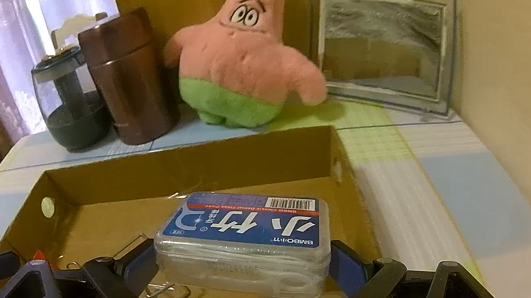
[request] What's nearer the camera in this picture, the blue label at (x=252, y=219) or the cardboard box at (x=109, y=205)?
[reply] That's the blue label.
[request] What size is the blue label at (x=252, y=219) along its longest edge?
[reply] Around 2.5 in long.
